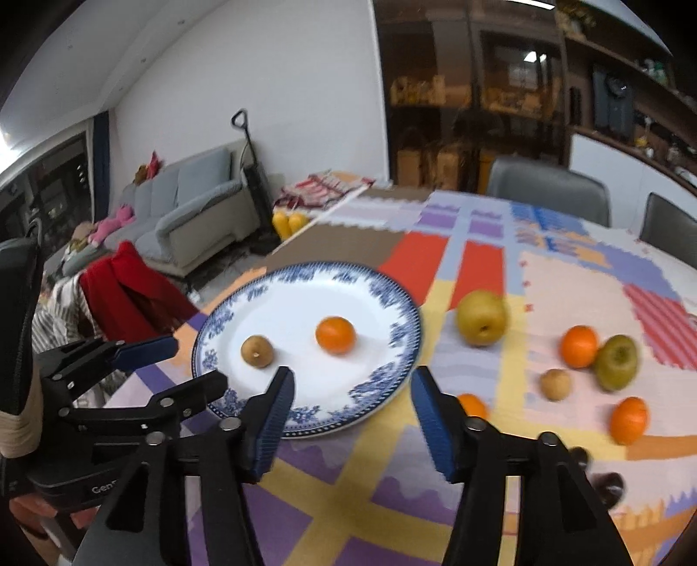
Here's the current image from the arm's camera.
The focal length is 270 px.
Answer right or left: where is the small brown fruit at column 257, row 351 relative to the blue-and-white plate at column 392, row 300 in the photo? Left
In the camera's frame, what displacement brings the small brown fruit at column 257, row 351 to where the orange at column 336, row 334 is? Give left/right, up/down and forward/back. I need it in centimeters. 6.6 centimetres to the right, 1.5 centimetres up and 0.1 centimetres forward
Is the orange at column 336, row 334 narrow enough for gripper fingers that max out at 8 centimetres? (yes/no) Yes
